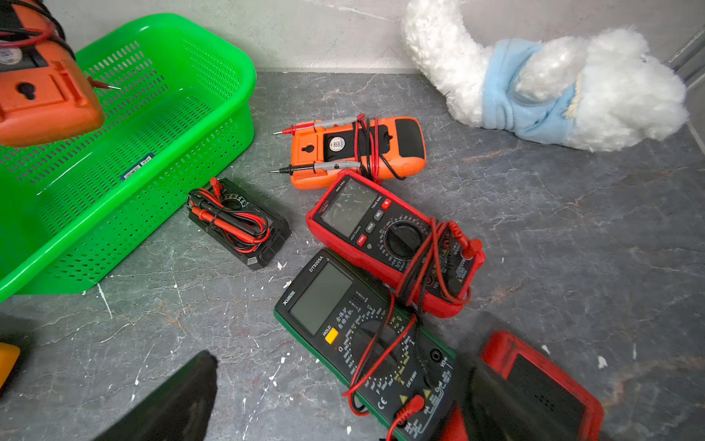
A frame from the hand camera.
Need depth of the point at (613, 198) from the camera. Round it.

30 centimetres

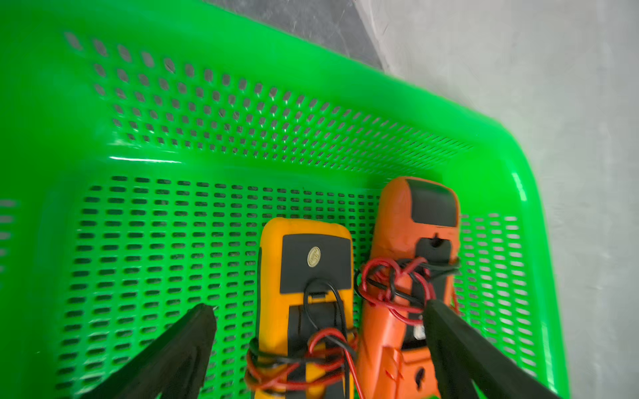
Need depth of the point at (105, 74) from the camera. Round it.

9 centimetres

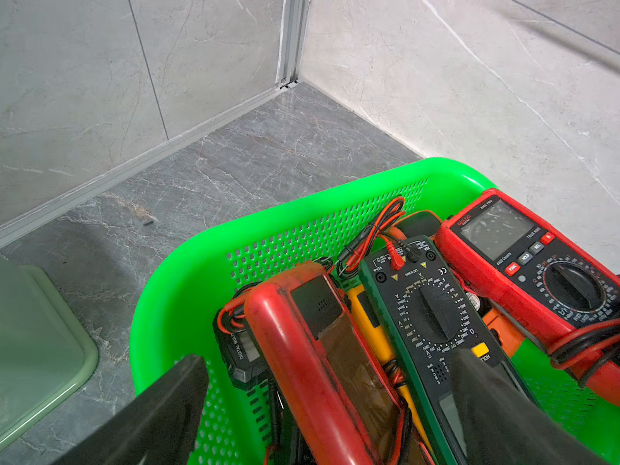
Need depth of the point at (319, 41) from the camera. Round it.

49 centimetres

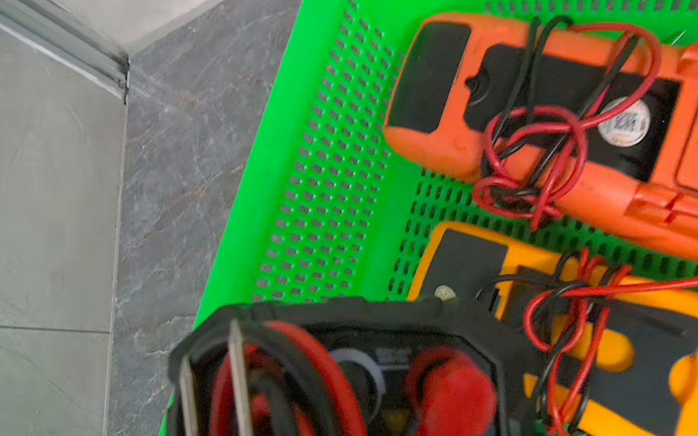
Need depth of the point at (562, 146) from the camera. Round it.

19 centimetres

